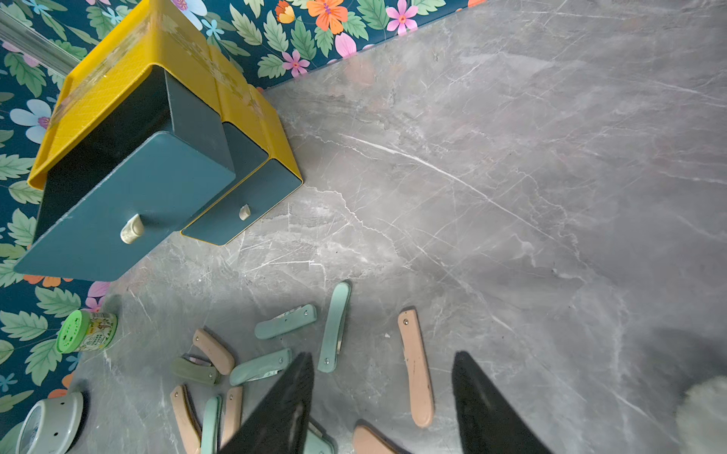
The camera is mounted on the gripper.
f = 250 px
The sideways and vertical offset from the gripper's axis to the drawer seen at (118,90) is 245 mm left and 84 mm up.
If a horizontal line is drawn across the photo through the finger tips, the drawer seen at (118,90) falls above it.
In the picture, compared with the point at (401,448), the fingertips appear higher.
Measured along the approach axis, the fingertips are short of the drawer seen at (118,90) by 202 mm.
